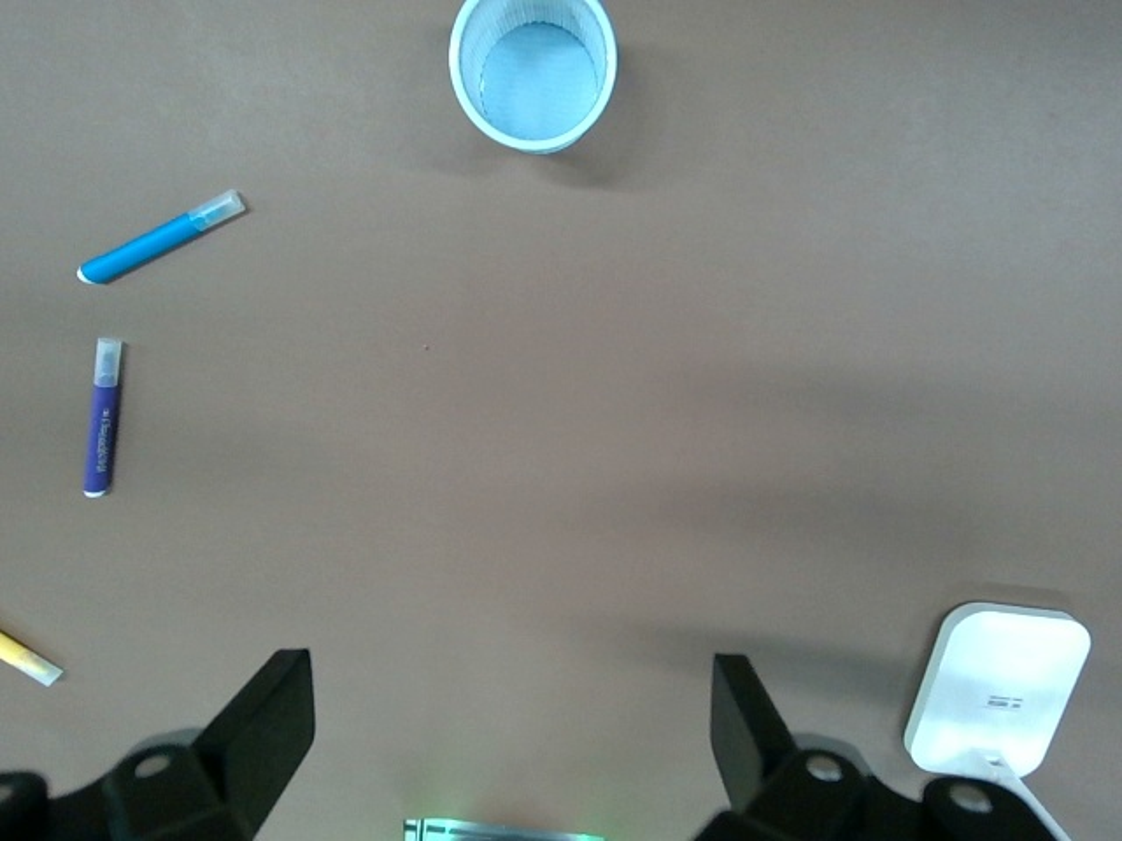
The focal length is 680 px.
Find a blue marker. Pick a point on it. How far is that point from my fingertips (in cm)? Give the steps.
Where the fingertips would meet: pixel (520, 670), depth ≈ 16.4 cm
Blue marker: pixel (177, 232), depth ≈ 47.2 cm
Forward = object depth - fingertip depth = 47.2 - 16.4 = 30.8 cm
Right of the fingertips ≈ -26.1 cm
Down from the fingertips ≈ -19.4 cm
Straight-line distance = sqrt(forward^2 + right^2 + down^2) = sqrt(30.8^2 + (-26.1)^2 + (-19.4)^2) = 44.8 cm
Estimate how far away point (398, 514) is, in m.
0.548
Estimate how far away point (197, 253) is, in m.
0.486
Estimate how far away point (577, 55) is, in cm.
43.8
